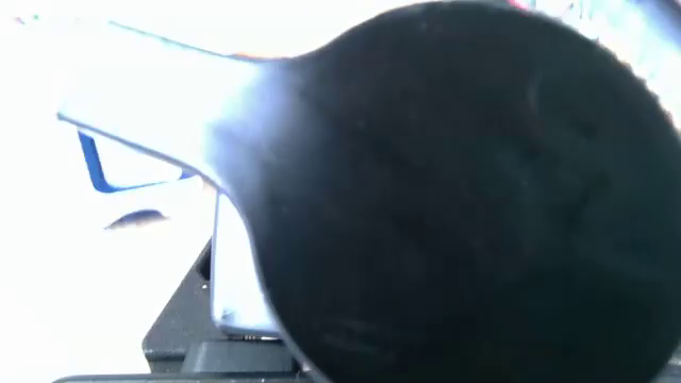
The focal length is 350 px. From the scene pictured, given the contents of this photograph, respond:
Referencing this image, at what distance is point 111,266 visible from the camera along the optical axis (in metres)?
0.334

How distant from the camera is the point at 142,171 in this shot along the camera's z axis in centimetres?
35.3

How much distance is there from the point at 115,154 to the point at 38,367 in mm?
186

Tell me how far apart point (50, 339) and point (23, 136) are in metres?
0.195

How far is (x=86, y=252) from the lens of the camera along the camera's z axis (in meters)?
0.328

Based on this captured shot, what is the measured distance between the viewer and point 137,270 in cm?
34.6

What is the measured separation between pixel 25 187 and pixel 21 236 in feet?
0.158

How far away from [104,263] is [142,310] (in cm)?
5.8

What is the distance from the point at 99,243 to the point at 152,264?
5.3 cm

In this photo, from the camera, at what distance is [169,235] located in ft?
1.249

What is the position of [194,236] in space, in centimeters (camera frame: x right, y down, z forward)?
(-16.6, 5.3, 39.6)

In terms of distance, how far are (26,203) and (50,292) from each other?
8.6cm

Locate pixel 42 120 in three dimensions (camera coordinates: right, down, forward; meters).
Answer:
(-0.296, -0.069, 0.342)

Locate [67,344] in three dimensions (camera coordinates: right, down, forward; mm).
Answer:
(-229, 130, 290)

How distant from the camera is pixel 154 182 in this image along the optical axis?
0.365 metres

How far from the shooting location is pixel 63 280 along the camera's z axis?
307 millimetres

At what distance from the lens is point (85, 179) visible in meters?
0.332

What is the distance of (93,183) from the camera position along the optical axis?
1.096 feet
